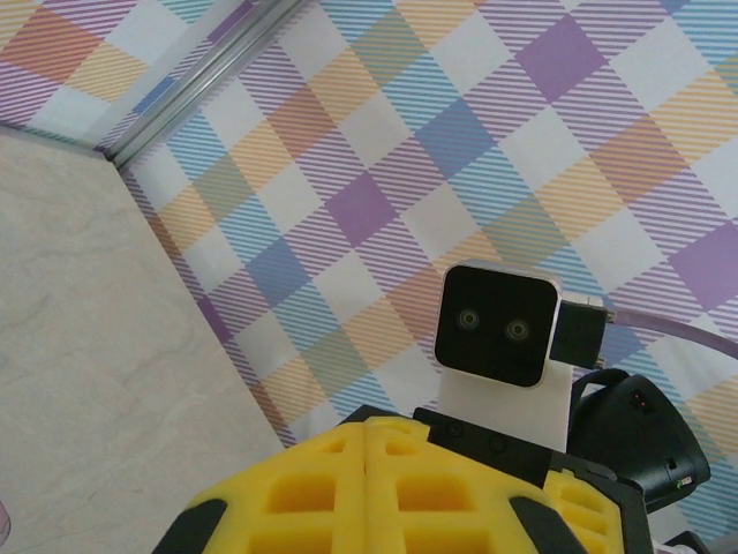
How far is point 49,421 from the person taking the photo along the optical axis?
417 millimetres

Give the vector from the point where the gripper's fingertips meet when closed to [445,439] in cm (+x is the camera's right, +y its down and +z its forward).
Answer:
(3.0, 2.4, 7.2)

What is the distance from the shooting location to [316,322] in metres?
0.741

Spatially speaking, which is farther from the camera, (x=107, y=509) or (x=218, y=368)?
(x=218, y=368)

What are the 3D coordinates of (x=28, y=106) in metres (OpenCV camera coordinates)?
(-0.462, -0.237, 0.619)

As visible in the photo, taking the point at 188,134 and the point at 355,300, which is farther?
the point at 188,134

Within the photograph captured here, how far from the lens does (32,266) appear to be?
1.651 feet

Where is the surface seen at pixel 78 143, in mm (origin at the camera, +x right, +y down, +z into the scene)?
(-465, -221, 736)

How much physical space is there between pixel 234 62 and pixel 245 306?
403 mm

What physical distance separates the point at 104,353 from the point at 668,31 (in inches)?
32.16

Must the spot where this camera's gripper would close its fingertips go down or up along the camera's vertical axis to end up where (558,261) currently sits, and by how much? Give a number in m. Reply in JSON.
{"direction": "up", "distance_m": 0.060}

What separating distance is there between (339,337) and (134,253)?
33.5cm

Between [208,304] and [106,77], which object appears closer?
[106,77]

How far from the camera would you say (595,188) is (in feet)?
2.055

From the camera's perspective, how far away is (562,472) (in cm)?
13.9

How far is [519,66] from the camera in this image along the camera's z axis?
644 mm

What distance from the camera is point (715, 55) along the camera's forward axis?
58.1 centimetres

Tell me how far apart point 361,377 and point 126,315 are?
1.161 ft

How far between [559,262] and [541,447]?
543 millimetres

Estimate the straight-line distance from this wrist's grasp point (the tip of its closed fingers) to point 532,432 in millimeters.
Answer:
102

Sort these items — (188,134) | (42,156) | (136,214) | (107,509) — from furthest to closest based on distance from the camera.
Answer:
(188,134), (136,214), (42,156), (107,509)

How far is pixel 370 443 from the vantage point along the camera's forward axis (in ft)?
0.261

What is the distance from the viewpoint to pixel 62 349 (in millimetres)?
473

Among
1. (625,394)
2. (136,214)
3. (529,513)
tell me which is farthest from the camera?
(136,214)

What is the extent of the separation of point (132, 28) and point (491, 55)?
0.506 m

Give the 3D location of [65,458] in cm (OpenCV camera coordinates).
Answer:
(-27.2, 16.5, 40.9)

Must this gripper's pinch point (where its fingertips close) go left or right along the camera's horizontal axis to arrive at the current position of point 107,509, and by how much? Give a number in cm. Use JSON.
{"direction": "left", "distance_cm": 23.6}
